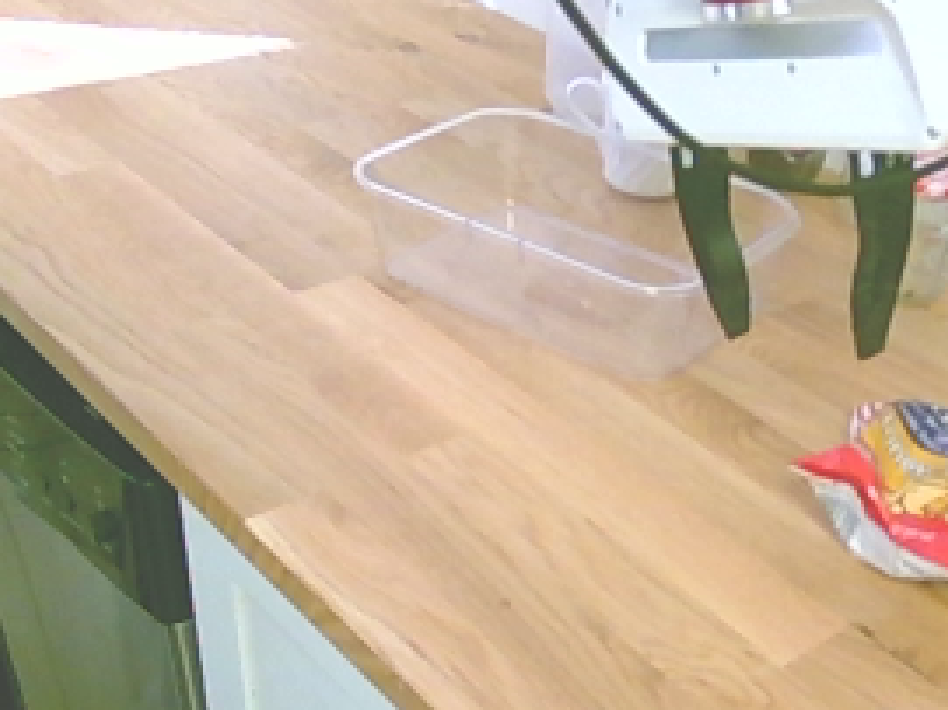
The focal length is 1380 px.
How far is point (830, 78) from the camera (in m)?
0.583
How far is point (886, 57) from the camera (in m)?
0.560
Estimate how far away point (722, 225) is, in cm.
67.5
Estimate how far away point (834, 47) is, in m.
0.579
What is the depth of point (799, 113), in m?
0.602
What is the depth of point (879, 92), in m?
0.568
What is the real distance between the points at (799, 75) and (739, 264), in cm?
11.5
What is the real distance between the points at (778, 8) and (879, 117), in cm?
6.8
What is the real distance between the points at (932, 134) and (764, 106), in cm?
8.9
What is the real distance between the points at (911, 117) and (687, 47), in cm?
13.0
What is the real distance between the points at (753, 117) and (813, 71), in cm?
4.1
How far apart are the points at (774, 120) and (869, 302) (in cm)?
9.1
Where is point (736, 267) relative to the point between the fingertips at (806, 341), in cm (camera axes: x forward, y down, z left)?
1.4, -3.8, 3.3
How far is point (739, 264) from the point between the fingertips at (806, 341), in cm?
5.3
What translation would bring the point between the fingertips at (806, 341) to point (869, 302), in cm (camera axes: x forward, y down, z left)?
-5.2, -1.0, -2.2
